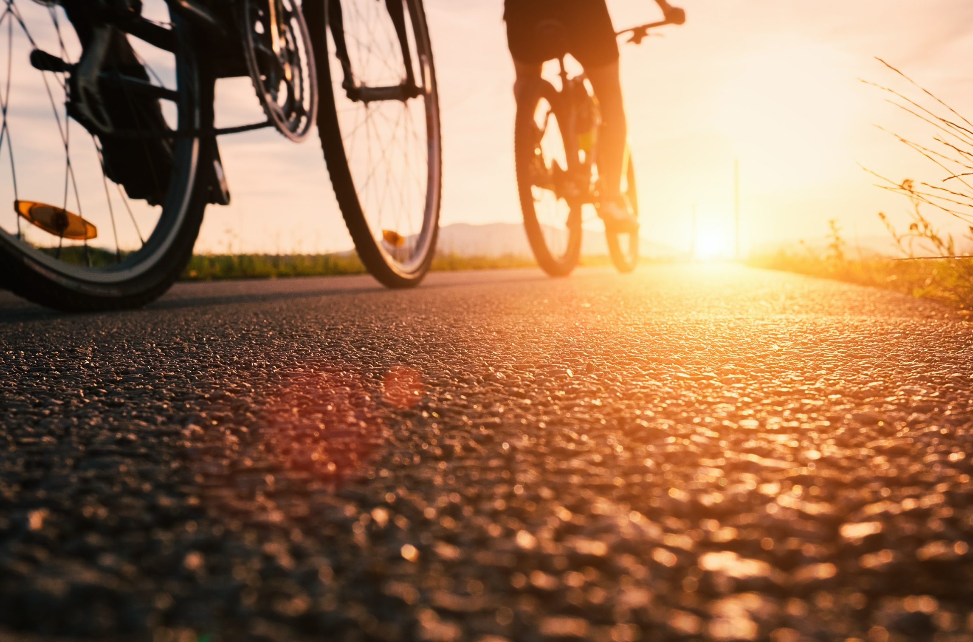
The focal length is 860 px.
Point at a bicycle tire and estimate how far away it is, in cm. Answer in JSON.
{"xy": [527, 186], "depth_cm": 298.2}
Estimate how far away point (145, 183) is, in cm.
201.8
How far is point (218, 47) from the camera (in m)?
2.053
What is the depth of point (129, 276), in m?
1.897
